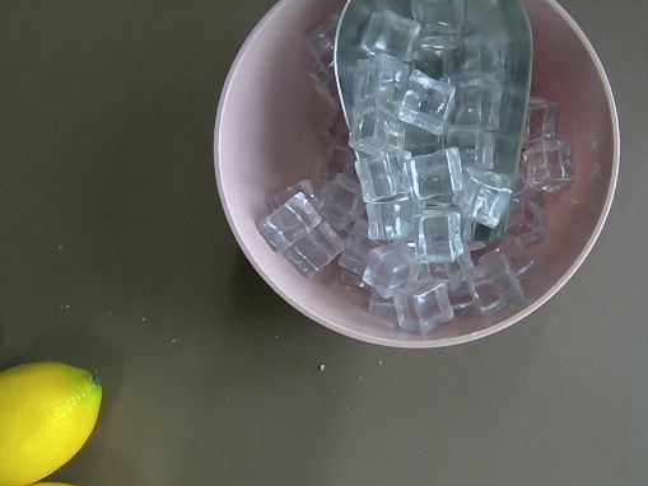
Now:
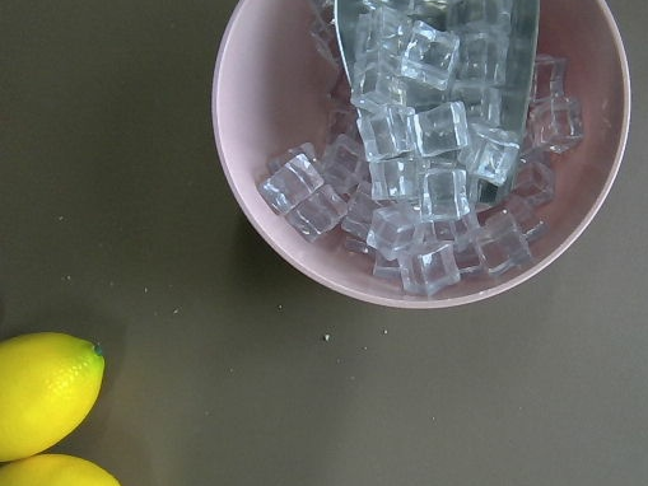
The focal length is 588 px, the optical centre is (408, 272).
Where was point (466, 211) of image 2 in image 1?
[460, 252]
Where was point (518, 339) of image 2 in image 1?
[510, 370]
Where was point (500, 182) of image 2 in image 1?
[493, 224]
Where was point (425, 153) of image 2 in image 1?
[421, 196]
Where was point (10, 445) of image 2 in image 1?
[9, 475]
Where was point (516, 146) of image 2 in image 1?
[508, 191]
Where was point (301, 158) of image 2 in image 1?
[299, 196]
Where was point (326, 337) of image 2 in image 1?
[321, 368]
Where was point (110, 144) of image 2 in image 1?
[111, 175]
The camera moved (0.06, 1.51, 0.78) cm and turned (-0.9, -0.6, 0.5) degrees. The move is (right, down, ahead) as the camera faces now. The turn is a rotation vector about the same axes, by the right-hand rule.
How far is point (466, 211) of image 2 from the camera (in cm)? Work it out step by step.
Same point in image 1: (460, 252)
Lens distortion: small
With the camera's turn undone = (460, 252) rotated by (0.9, 0.6, -0.5) degrees = (466, 242)
Shift in y = 242 - 211 = 31 px
Pixels from centre = 242 - 272 = -30 px
Depth = (focal length × move down - pixels from centre × move ahead) / shift = (588 × 1.51 - (-30) × 0.78) / 31 = (887.88 - (-23.4)) / 31 = 911.28 / 31 = 29.4 cm
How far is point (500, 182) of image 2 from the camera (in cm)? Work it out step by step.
Same point in image 1: (493, 224)
Lens distortion: small
With the camera's turn undone = (493, 224) rotated by (0.9, 0.6, -0.5) degrees = (499, 214)
Shift in y = 214 - 182 = 32 px
Pixels from centre = 214 - 272 = -58 px
Depth = (focal length × move down - pixels from centre × move ahead) / shift = (588 × 1.51 - (-58) × 0.78) / 32 = (887.88 - (-45.24)) / 32 = 933.12 / 32 = 29.2 cm
